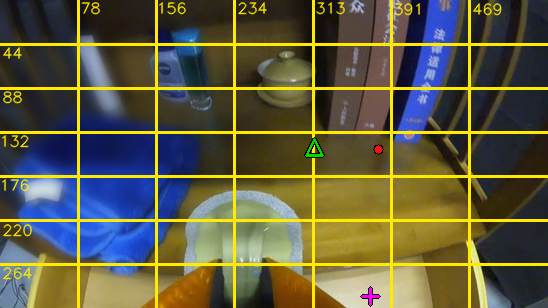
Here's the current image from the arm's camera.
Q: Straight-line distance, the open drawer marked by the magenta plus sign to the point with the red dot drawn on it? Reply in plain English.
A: Around 22.0 centimetres, point to point.
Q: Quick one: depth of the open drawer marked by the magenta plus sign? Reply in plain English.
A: I'd estimate 29.5 centimetres.
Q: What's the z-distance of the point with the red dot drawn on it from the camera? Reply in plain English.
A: The point with the red dot drawn on it sits about 32.9 centimetres away.
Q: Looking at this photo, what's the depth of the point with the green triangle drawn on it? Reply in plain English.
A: The camera is 33.3 centimetres from the point with the green triangle drawn on it.
